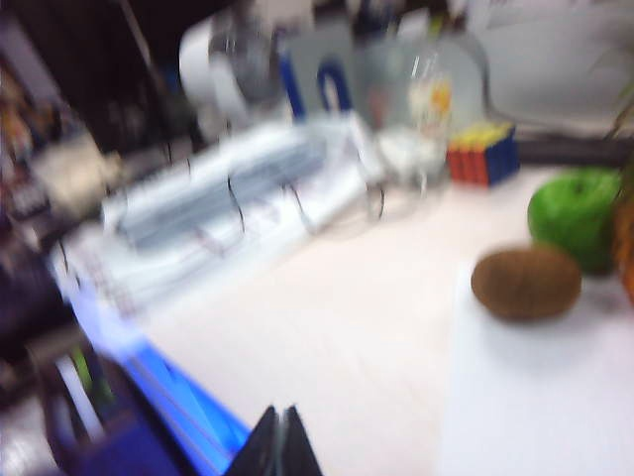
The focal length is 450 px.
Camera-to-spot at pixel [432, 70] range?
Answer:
I'd say 0.65 meters.
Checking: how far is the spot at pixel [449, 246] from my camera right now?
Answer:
I'd say 0.44 meters.
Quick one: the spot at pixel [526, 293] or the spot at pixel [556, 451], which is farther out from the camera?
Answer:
Probably the spot at pixel [526, 293].
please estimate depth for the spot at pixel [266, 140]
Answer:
Maybe 0.71 meters.
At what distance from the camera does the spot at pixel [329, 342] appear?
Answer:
The camera is 0.36 meters from the spot at pixel [329, 342].
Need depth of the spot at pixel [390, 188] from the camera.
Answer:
0.61 meters, roughly.
